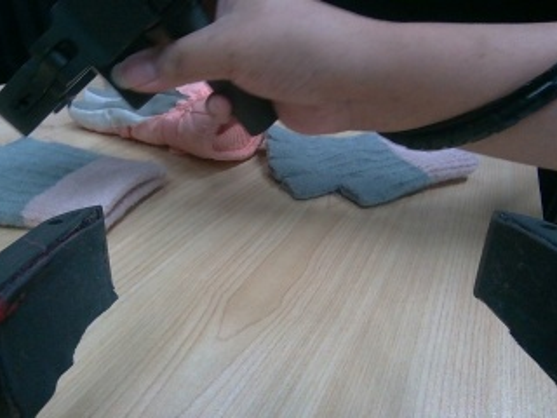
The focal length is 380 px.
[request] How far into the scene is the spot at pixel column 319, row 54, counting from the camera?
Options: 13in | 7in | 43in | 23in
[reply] 7in
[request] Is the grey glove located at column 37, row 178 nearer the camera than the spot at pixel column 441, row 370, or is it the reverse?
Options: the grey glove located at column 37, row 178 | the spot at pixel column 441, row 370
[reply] the spot at pixel column 441, row 370
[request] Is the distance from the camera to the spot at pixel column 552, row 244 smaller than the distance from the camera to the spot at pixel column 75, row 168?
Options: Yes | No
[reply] Yes
